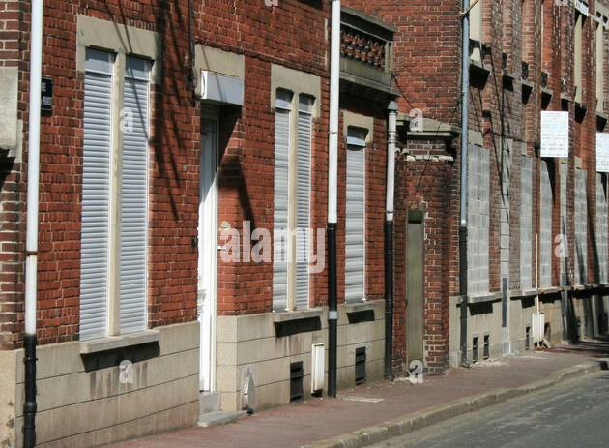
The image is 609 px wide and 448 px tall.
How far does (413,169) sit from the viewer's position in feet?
87.6

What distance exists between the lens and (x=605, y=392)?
24056 mm

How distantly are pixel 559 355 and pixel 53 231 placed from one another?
66.6ft

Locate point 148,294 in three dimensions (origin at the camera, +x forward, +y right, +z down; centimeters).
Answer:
(1568, -153, 69)

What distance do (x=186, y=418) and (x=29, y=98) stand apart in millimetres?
4931

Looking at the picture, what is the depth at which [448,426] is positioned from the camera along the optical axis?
19000 millimetres

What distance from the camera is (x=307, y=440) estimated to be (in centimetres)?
1605

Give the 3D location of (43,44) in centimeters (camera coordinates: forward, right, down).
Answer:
(1315, -214, -147)

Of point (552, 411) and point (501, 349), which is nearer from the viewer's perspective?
point (552, 411)

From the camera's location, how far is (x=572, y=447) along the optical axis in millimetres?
15906

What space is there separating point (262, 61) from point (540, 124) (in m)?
16.1

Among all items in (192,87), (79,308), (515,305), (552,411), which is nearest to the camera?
(79,308)

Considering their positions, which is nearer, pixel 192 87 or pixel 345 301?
pixel 192 87

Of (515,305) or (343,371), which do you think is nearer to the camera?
(343,371)

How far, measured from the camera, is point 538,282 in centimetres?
3465

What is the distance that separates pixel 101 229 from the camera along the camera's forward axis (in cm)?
1460

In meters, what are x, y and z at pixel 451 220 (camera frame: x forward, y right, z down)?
(27.13, 2.49, -0.06)

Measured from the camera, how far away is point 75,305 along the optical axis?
13945 mm

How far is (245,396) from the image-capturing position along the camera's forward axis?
59.9 feet

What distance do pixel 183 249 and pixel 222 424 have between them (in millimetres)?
2039

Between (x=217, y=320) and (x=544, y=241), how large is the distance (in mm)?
18603

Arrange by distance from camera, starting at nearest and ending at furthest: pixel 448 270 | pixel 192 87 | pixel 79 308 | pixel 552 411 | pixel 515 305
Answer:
1. pixel 79 308
2. pixel 192 87
3. pixel 552 411
4. pixel 448 270
5. pixel 515 305

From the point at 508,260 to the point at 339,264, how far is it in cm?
1035
